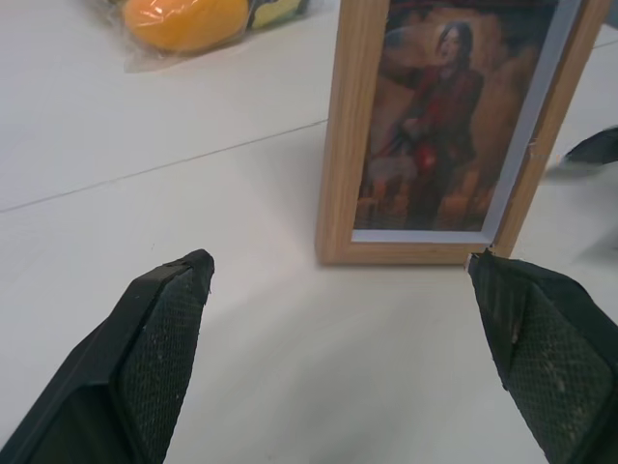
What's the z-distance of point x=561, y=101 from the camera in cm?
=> around 17.6 centimetres
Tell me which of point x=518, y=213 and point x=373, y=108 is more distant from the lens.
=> point x=518, y=213
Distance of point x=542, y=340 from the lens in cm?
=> around 7.1 centimetres
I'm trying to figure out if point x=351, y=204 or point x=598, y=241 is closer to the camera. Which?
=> point x=351, y=204
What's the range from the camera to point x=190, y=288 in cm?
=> around 8.8 centimetres
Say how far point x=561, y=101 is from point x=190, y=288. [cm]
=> around 18.5 centimetres
